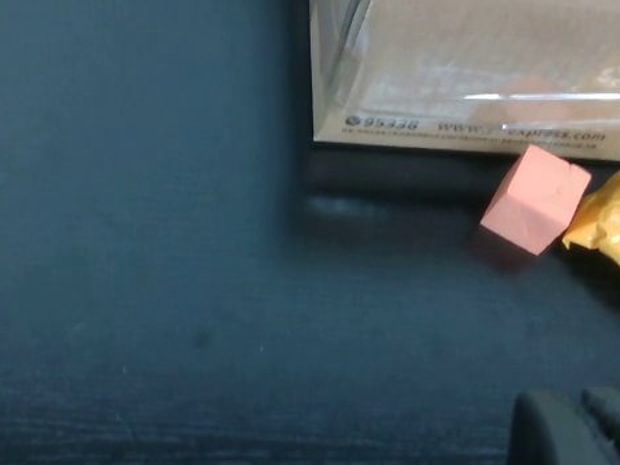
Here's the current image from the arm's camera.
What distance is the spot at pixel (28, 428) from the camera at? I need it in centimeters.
Approx. 36.1 centimeters
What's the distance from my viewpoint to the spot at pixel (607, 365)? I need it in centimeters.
Approx. 43.0 centimeters
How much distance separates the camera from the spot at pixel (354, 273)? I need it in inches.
Approx. 17.0 inches
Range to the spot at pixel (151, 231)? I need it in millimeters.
Approx. 422 millimeters
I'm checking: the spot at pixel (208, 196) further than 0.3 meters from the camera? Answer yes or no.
Yes
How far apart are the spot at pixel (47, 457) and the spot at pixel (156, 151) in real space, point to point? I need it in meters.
Approx. 0.176 meters
